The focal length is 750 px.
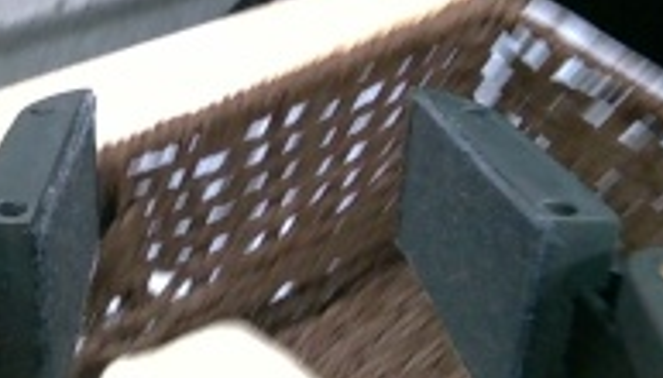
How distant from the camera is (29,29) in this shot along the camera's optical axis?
1346 millimetres

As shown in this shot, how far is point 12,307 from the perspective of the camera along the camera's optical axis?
0.238ft

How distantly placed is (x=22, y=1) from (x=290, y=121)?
4.503ft

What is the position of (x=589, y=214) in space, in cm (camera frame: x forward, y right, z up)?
(8.2, 2.5, -0.2)

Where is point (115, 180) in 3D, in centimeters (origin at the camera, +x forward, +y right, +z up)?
(18.9, -5.6, 0.2)

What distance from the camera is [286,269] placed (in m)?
0.269

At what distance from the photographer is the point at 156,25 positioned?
1.425m

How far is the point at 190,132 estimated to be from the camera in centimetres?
20.0

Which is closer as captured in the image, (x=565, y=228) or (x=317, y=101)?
(x=565, y=228)

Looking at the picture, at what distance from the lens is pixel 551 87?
9.98 inches

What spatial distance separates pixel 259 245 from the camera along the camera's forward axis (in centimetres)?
24.9

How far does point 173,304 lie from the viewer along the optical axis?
9.15 inches

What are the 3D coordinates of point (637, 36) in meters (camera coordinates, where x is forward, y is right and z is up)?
(1.358, 0.502, 0.261)

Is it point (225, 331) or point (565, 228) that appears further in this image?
point (225, 331)

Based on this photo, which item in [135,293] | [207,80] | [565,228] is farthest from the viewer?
[207,80]

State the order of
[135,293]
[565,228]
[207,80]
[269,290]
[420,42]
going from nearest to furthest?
[565,228] → [135,293] → [420,42] → [269,290] → [207,80]

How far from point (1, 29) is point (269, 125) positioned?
1.301 m

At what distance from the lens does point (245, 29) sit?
1.460 ft

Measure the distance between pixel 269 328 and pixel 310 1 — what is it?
0.259 m

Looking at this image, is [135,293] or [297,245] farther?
[297,245]

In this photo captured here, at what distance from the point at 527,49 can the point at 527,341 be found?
7.28 inches

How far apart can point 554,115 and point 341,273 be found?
0.099 metres

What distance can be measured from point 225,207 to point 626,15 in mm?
1282
